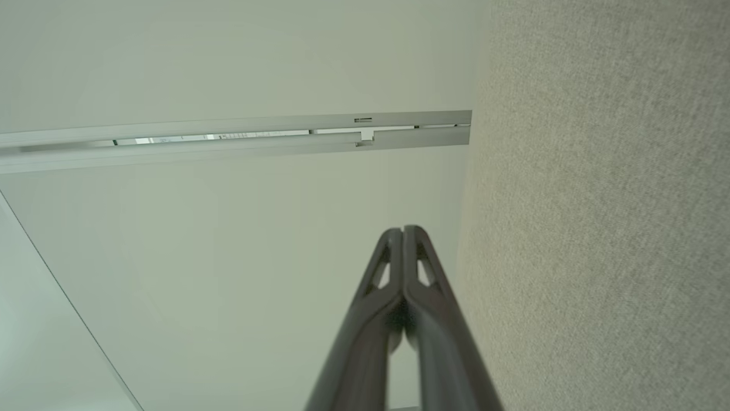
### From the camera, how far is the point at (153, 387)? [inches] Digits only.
41.9

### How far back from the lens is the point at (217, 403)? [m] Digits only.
1.124

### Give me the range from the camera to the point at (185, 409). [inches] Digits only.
44.3

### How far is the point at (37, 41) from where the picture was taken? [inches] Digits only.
25.1

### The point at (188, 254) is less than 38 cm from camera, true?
No

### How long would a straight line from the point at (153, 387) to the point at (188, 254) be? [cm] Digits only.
48.8

